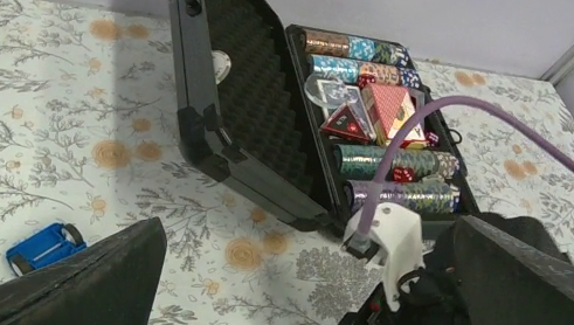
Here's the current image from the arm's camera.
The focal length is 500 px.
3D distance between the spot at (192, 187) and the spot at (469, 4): 0.570 metres
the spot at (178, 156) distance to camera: 0.589 metres
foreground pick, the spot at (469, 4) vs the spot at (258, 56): The spot at (258, 56)
